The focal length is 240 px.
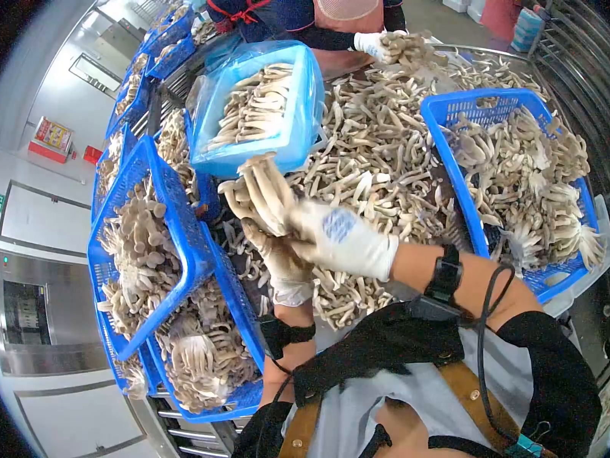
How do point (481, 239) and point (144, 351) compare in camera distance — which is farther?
point (144, 351)

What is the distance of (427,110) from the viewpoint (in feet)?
1.550

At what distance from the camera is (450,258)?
0.802 feet

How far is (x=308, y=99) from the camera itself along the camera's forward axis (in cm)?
57.7

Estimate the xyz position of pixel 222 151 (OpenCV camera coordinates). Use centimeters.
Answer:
(-21.0, -19.3, 54.1)

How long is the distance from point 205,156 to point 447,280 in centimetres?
60.6

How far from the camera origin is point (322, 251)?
0.911ft

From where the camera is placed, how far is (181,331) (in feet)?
2.034

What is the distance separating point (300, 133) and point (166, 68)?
6.016ft

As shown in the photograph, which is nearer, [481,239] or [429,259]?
[429,259]

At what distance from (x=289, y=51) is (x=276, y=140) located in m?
0.362

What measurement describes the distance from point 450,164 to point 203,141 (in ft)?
2.147

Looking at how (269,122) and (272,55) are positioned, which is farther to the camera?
(272,55)

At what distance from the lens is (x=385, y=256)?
0.858 feet

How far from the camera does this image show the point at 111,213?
1.960 ft

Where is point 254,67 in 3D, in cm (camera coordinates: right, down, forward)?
(-18.2, -55.2, 64.9)

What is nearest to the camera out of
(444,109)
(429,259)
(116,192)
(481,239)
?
(429,259)

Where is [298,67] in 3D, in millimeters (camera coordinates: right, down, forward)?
(-25, -453, 544)

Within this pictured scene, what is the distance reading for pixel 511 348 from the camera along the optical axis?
0.149m

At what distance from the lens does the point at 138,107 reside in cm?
134.8

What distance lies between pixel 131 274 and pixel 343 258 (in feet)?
1.605

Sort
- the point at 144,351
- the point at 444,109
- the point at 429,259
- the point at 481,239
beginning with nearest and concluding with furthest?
1. the point at 429,259
2. the point at 481,239
3. the point at 444,109
4. the point at 144,351

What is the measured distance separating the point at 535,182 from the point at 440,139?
338mm
